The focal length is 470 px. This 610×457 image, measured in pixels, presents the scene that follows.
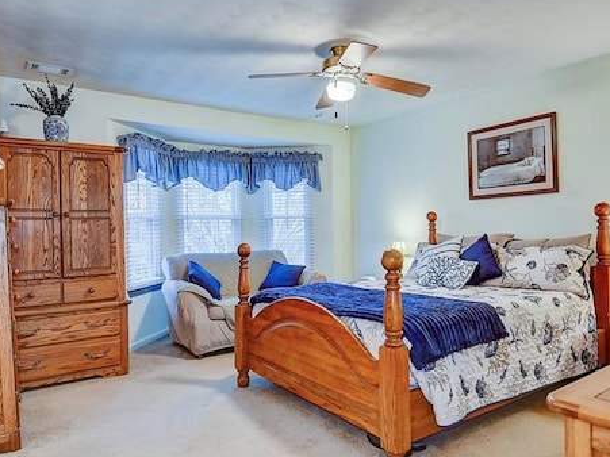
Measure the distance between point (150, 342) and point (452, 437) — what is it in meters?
3.28

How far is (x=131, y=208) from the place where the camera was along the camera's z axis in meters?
4.91

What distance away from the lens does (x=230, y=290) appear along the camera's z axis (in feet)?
16.7

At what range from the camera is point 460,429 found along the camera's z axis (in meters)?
2.65

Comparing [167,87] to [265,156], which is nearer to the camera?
[167,87]

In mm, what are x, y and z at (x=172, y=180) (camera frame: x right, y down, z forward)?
(-1470, -534, 5261)

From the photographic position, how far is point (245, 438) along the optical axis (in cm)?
262

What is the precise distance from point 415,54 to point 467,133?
56.8 inches

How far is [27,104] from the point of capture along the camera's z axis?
3912mm

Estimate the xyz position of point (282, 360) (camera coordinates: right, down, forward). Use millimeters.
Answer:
(-148, 864, 3078)

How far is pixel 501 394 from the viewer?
255 centimetres

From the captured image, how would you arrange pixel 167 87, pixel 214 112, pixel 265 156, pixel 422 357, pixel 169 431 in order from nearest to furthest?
pixel 422 357, pixel 169 431, pixel 167 87, pixel 214 112, pixel 265 156

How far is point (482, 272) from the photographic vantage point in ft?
11.6

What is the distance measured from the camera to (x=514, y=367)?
2.63m

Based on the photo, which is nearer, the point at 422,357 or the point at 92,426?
the point at 422,357

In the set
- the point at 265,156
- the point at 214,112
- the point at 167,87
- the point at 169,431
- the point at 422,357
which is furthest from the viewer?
the point at 265,156

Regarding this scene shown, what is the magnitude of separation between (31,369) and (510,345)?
326 cm

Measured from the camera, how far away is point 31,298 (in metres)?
3.48

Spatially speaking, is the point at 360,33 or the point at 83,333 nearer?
the point at 360,33

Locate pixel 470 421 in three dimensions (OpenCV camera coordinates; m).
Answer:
(0.97, 1.13, 2.74)

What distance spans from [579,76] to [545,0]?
1372mm

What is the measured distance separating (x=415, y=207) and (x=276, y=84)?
2.05 metres

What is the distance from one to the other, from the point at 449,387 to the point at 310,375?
0.86m
